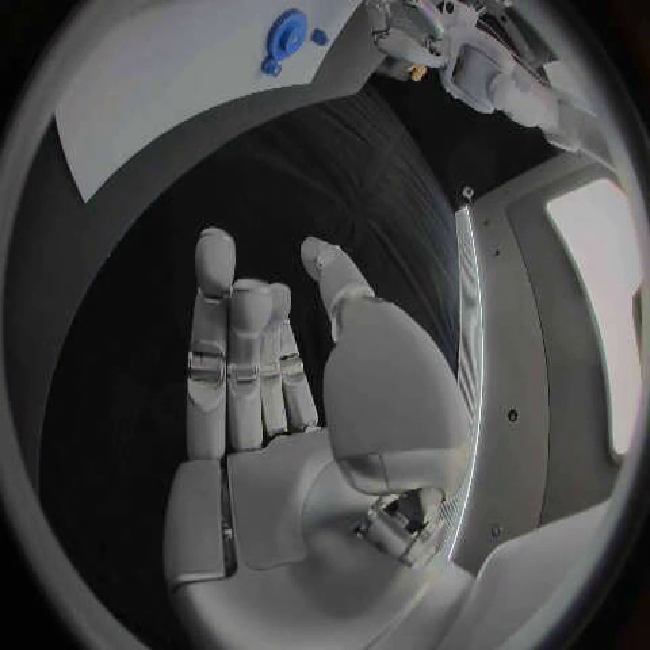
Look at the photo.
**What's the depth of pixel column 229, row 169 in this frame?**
55 centimetres.

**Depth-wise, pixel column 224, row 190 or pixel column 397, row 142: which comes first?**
Pixel column 224, row 190.

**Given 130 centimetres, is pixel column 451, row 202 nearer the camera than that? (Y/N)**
N.

